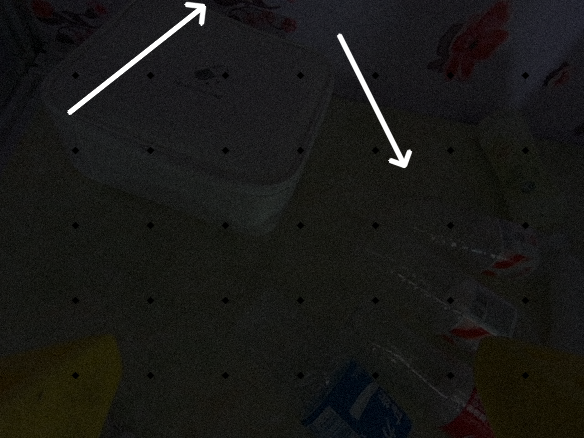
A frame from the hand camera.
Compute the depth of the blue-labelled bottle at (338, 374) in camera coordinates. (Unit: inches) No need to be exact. 12 inches.
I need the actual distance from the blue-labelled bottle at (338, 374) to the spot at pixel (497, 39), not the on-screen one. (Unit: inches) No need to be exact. 19 inches.
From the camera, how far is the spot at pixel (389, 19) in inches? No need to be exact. 18 inches.
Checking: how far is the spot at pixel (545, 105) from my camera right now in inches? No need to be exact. 23 inches.
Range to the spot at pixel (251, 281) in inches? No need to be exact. 15 inches.
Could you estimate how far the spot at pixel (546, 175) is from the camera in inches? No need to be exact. 18 inches.
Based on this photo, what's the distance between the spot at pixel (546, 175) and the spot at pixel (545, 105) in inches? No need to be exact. 7 inches.
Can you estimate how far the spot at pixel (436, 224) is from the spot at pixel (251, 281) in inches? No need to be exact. 8 inches.
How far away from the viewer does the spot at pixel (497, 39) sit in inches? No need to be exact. 19 inches.
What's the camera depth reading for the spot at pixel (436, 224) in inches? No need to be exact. 16 inches.
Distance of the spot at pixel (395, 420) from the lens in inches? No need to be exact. 11 inches.
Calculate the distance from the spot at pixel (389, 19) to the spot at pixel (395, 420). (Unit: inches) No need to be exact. 18 inches.
